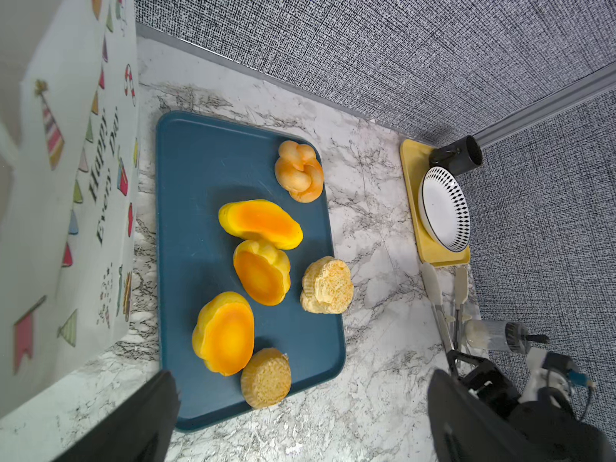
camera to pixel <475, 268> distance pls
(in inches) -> 31.4 in
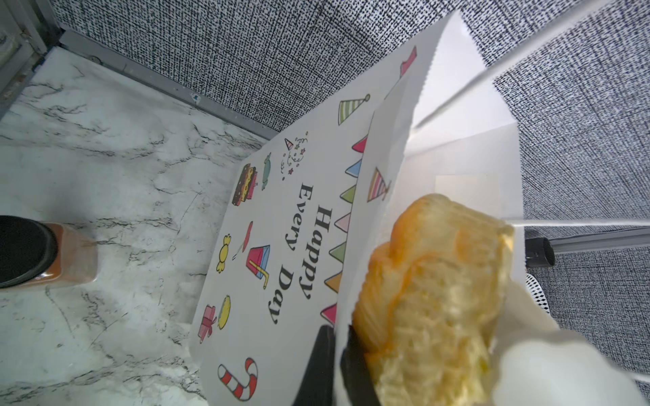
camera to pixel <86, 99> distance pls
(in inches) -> 10.5 in
